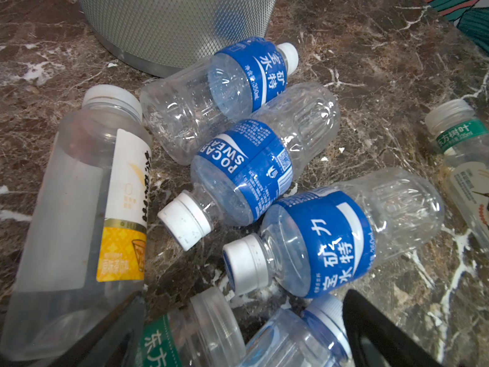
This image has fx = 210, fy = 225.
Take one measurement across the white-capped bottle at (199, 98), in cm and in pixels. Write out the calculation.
Real span ≈ 12.5 cm
Edge pixels: (154, 134), (272, 43)
Apparent span = √((272 - 154)² + (134 - 43)²) = 149 px
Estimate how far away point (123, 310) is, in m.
0.079
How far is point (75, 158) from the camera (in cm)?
12.1
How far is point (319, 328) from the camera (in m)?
0.126
